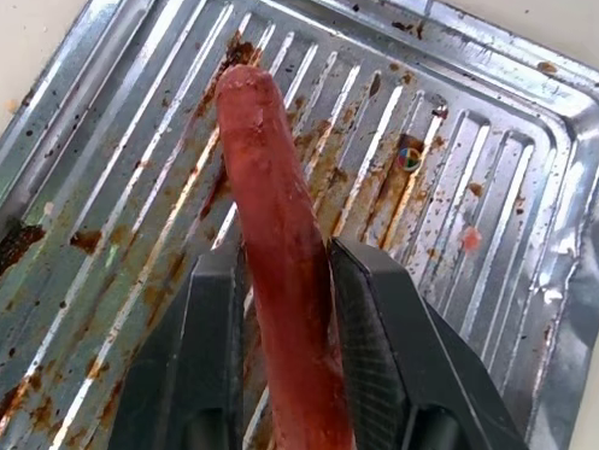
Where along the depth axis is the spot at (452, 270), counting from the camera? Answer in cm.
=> 12.8
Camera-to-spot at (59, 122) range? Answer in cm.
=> 11.5
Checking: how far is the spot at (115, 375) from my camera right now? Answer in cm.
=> 11.4
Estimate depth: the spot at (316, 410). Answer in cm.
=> 8.9
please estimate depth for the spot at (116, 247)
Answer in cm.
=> 11.9
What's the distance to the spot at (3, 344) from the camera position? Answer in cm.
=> 11.1
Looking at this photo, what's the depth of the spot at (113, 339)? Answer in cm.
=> 11.6
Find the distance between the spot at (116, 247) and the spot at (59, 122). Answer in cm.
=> 3.5
